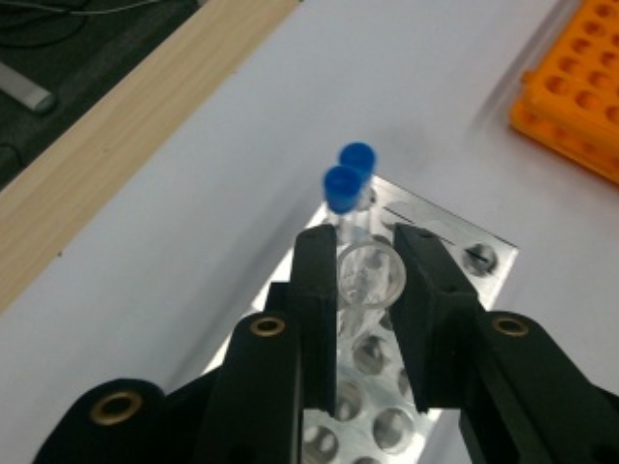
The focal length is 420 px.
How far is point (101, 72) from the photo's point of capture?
126.7 centimetres

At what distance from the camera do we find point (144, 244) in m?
0.30

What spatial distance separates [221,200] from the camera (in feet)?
1.03

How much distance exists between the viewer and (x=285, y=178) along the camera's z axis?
1.049 feet

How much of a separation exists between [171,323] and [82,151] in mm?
185

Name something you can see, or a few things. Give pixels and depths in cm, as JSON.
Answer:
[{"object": "uncapped tube", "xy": [368, 277], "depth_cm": 9.5}]

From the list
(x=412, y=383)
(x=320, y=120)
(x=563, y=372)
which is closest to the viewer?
(x=563, y=372)

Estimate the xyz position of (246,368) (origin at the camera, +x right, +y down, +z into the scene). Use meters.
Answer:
(-0.009, 0.020, 0.063)

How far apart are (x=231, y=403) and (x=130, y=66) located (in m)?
1.42

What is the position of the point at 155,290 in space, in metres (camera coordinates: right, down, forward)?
(-0.104, 0.040, 0.290)

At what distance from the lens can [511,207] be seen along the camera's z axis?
0.30m

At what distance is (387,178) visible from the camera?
31.6 cm

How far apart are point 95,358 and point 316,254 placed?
24.0 cm

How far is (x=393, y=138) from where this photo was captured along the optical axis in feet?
1.08

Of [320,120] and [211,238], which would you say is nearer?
[211,238]

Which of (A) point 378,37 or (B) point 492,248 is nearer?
(B) point 492,248

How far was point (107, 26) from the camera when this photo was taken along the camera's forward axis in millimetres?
1340

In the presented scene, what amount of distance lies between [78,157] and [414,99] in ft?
0.94
